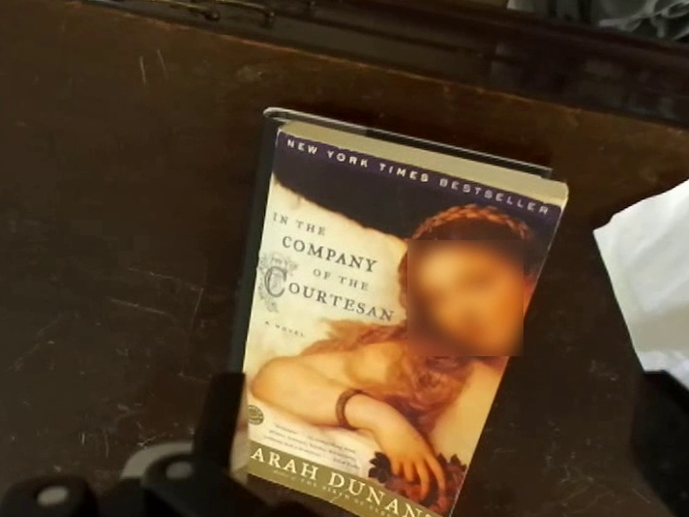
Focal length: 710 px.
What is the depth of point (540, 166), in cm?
34.6
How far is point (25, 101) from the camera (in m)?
0.405
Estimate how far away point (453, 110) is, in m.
0.350
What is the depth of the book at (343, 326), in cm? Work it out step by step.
True size ≈ 14.1 cm
Endpoints: (241, 303), (507, 363)
Size in the image = √((507 - 241)² + (363 - 303)²) = 273 px
Depth = focal length · true size / size in the image = 710 · 14.1 / 273 = 36.7 cm
